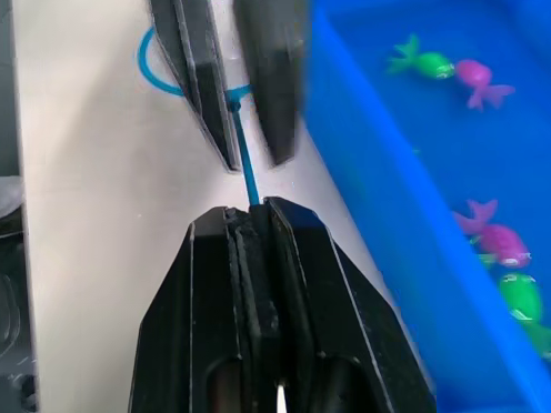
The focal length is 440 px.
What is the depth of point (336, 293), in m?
0.063
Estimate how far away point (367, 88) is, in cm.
18.0
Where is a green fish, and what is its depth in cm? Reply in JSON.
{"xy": [518, 288], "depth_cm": 18.9}
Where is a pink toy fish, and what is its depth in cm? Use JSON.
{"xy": [476, 76], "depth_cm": 25.1}
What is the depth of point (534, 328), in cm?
18.1
